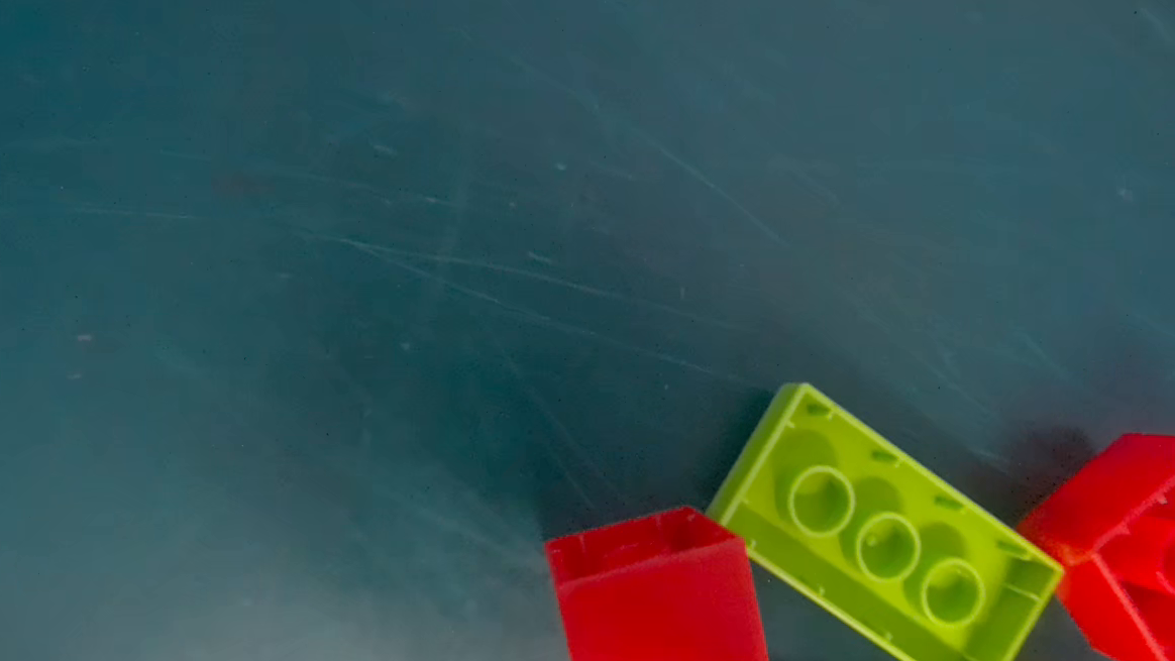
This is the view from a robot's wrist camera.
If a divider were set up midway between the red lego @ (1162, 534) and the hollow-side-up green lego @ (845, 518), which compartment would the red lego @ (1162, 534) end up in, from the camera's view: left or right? right
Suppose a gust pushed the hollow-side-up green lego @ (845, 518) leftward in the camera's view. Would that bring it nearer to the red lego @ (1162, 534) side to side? no
